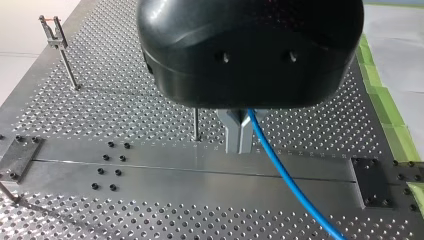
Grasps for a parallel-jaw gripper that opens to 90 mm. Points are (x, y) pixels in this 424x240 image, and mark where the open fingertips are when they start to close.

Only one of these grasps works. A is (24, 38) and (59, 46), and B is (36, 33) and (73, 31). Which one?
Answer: B

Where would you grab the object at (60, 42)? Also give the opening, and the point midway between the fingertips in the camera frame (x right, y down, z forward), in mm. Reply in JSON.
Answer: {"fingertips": [[40, 34], [68, 32]], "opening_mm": 52, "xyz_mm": [-305, -182, 578]}

